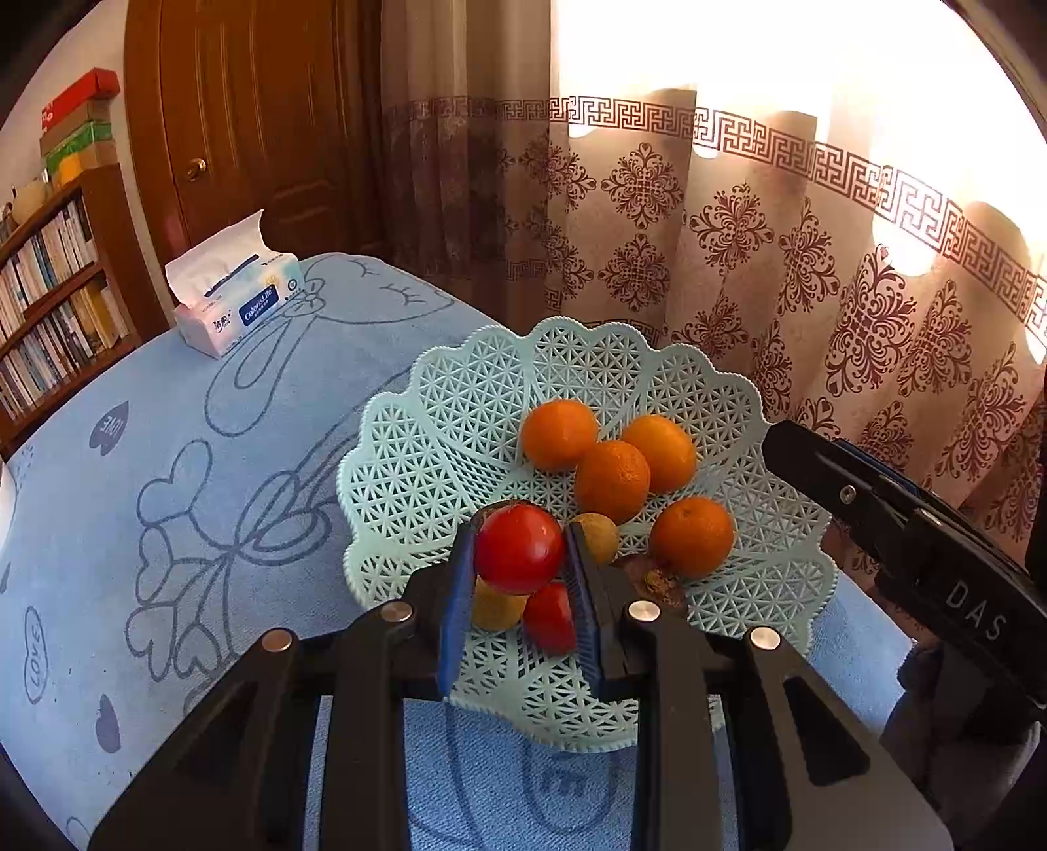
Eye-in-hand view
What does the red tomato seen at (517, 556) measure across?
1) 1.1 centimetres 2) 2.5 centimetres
2) 2.5 centimetres
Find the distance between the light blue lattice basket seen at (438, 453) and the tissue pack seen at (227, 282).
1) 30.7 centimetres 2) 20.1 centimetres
1) 30.7 centimetres
